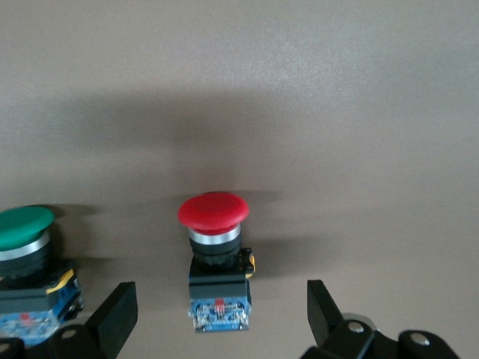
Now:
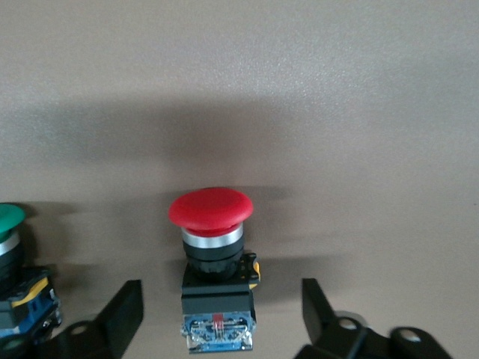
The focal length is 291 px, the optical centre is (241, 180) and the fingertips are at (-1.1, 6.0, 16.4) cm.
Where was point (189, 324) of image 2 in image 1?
[195, 308]
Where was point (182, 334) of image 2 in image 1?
[190, 316]
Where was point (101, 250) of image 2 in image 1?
[118, 245]
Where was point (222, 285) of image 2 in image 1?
[222, 275]
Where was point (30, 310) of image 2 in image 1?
[60, 297]
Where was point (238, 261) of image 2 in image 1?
[236, 255]
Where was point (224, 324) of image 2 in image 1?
[225, 308]
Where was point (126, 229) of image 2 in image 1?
[140, 227]
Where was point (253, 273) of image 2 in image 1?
[249, 265]
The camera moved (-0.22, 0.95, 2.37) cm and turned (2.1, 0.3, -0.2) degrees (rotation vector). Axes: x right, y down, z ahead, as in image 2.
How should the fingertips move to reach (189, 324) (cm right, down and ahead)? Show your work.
In image 1: (195, 308)
Lens distortion: small
Without the rotation = (195, 308) rotated by (-2.1, -0.3, 0.2) degrees = (192, 321)
Parallax in x = 192 - 189 = 3 px, too small to triangulate
Depth ≈ 14.4 cm
Right of the camera = (x - centre x) × depth / focal length = (189 - 241) × 14.4 / 291 = -2.6 cm
Down from the camera = (y - centre y) × depth / focal length = (324 - 180) × 14.4 / 291 = 7.1 cm
From the fingertips = (right, down, depth) - fingertips = (-2.6, 7.1, 14.4) - (-1.1, 6.0, 16.4) = (-1.5, 1.1, -2.0) cm
Between the fingers? yes
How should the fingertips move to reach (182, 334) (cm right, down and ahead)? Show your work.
In image 1: (190, 316)
Lens distortion: small
Without the rotation = (190, 316) rotated by (-2.1, -0.3, 0.2) degrees = (187, 329)
Parallax in x = 187 - 182 = 5 px, too small to triangulate
Depth ≈ 14.6 cm
Right of the camera = (x - centre x) × depth / focal length = (182 - 241) × 14.6 / 291 = -3.0 cm
Down from the camera = (y - centre y) × depth / focal length = (334 - 180) × 14.6 / 291 = 7.7 cm
From the fingertips = (right, down, depth) - fingertips = (-3.0, 7.7, 14.6) - (-1.1, 6.0, 16.4) = (-1.9, 1.7, -1.8) cm
Between the fingers? maybe
